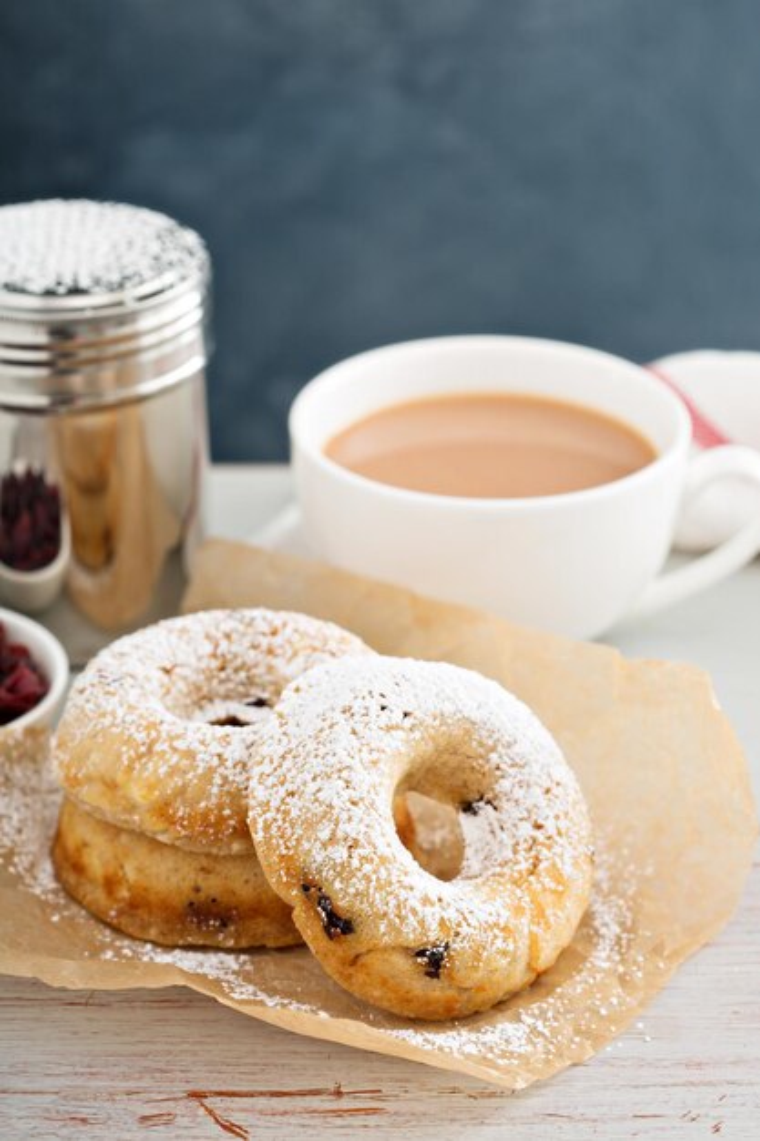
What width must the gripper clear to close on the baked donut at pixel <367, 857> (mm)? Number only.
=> 79
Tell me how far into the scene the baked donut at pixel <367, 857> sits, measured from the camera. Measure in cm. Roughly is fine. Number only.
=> 49
